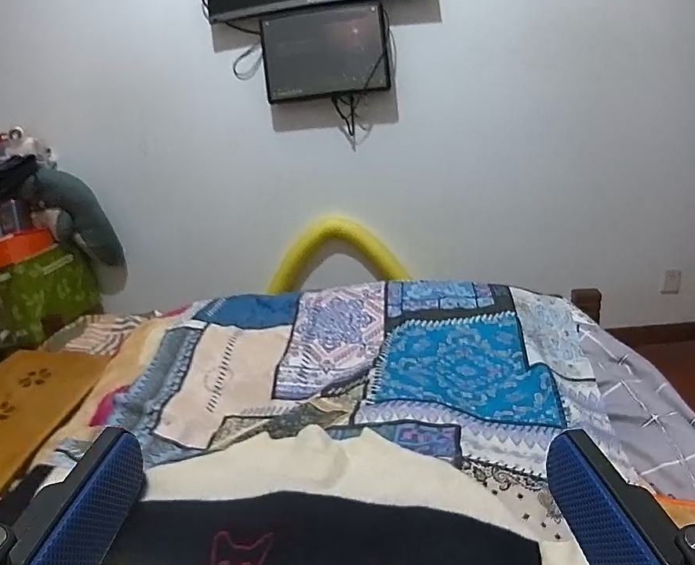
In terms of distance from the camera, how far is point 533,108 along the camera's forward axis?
4.775 ft

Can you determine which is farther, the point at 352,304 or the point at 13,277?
the point at 13,277

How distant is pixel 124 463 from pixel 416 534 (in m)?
0.32

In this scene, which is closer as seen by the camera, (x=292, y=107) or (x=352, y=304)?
(x=352, y=304)

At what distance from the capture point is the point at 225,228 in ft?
5.66

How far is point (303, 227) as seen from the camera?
1.69 m

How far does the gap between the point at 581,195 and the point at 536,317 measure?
955 millimetres

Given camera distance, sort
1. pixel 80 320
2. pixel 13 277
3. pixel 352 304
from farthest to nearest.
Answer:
pixel 13 277 → pixel 80 320 → pixel 352 304

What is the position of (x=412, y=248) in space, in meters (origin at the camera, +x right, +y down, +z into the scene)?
(0.226, -0.118, 1.668)

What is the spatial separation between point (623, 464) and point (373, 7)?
1.40m

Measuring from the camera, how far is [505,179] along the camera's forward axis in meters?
1.55

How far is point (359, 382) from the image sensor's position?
2.213ft

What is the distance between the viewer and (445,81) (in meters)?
1.46

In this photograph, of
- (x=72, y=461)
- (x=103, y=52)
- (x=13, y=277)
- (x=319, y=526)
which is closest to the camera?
(x=319, y=526)

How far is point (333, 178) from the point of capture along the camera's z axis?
1621mm

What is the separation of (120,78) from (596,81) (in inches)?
67.18

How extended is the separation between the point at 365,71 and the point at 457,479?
1.31m

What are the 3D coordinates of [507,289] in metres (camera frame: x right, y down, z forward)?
(0.298, 0.011, 0.874)

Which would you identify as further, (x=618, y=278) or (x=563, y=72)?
(x=618, y=278)

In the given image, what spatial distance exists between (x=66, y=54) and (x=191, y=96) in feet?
2.06

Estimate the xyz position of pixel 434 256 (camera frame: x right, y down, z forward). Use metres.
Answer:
(0.303, -0.089, 1.669)

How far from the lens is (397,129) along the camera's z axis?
1540mm

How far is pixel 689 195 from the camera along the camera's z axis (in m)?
1.46
